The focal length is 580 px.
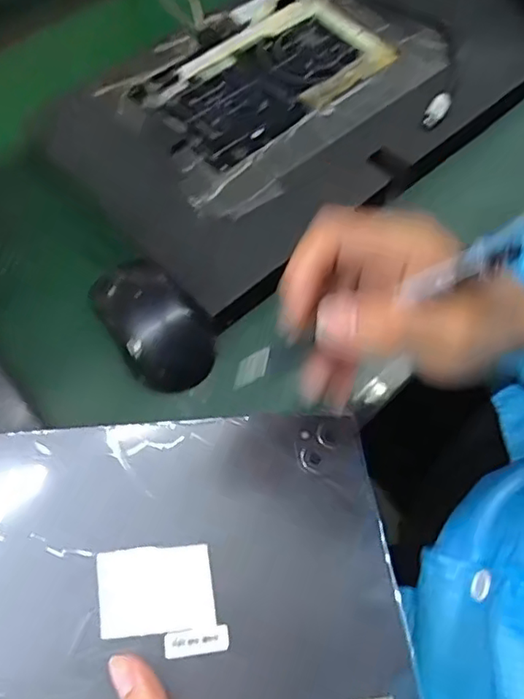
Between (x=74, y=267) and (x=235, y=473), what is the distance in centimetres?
21.3

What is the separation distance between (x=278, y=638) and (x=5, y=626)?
0.445 ft

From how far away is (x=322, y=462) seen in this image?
331 mm

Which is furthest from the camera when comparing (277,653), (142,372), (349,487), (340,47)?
(340,47)

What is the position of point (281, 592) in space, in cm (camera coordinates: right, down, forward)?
(1.1, 13.3, 31.3)

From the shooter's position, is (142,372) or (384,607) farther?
(142,372)

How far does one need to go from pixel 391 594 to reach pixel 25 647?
18.6 centimetres

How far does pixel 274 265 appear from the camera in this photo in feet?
1.40

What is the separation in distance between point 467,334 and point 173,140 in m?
0.32

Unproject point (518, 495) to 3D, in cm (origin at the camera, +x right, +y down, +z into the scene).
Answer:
(18.4, 10.5, 41.3)

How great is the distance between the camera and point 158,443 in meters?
0.32

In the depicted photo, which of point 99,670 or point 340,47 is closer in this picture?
point 99,670

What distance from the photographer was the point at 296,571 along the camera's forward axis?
317 mm

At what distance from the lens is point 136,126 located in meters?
0.48

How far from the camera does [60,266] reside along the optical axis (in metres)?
0.43

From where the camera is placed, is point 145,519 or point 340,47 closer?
point 145,519

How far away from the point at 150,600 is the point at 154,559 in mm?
19

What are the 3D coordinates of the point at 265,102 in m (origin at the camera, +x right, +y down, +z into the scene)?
(0.003, -0.209, 0.498)

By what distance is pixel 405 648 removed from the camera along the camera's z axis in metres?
0.30

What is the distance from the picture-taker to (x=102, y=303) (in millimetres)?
411

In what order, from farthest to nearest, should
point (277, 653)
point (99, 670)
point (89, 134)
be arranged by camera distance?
point (89, 134), point (277, 653), point (99, 670)

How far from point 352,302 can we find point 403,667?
191 mm

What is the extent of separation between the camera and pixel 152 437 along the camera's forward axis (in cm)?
31.7
